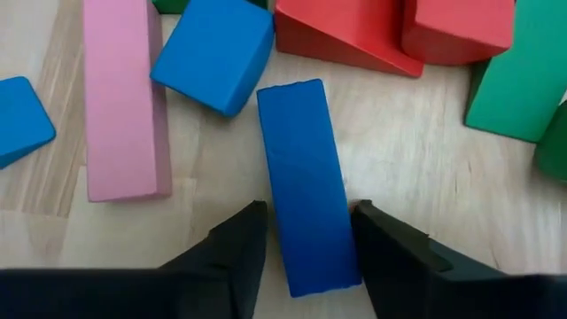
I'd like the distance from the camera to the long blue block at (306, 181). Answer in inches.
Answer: 3.8 in.
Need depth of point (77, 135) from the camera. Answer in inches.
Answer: 4.4 in.
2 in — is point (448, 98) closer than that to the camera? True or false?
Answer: False.
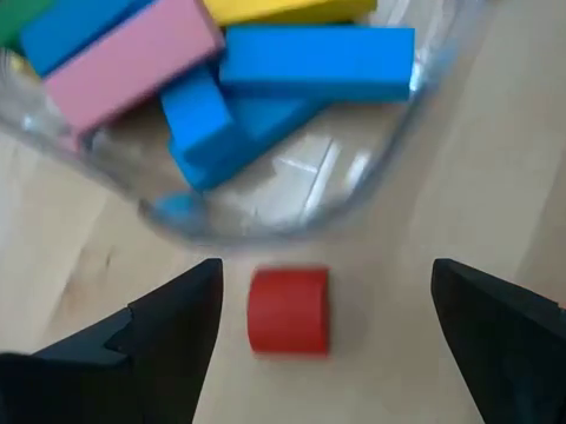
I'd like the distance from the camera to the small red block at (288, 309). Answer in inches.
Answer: 5.6 in.
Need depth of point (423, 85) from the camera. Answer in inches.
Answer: 6.6 in.
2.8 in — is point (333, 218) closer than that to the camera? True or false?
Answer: False.
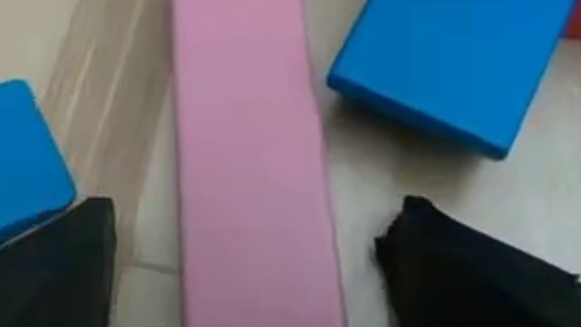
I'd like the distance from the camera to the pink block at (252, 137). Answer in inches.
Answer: 4.2 in.
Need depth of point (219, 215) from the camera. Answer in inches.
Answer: 4.0 in.
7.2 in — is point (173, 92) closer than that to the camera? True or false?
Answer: True.
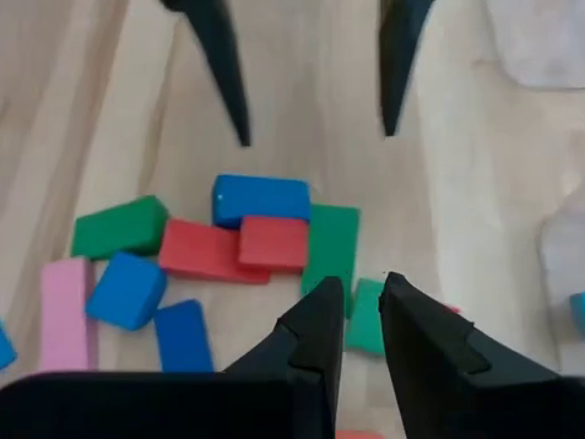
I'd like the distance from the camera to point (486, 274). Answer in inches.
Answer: 9.5 in.
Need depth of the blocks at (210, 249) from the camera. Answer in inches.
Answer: 9.4 in.
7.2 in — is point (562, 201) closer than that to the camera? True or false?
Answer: False.
